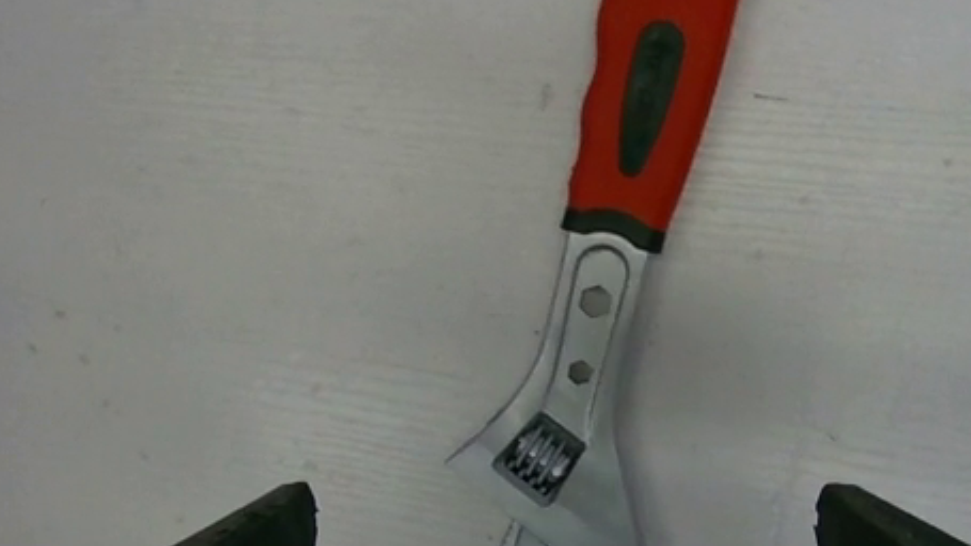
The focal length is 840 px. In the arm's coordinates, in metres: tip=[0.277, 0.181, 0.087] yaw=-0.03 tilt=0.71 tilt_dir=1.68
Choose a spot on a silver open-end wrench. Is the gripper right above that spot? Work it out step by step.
Silver open-end wrench: at (547, 459)
Spot straight below the gripper: (604, 416)
Error right in the image ≈ -0.016 m
Error up in the image ≈ -0.012 m
Image right, in the arm's axes = (cos(yaw), sin(yaw)) = (cos(-0.03), sin(-0.03)) = (1.000, -0.030)
Image up, in the arm's axes = (-sin(yaw), cos(yaw)) = (0.030, 1.000)
Move = error right * image right + error up * image up = -0.016 * (1.000, -0.030) + (-0.012) * (0.030, 1.000) = (-0.016, -0.012) m
New position = tip + move = (0.277, 0.181) + (-0.016, -0.012) = (0.261, 0.169) m
Length of the move = sqrt((-0.016)^2 + (-0.012)^2) = 0.02000 m
Lined up (within 0.02 m)? 0.02000 >= 0.02, so no
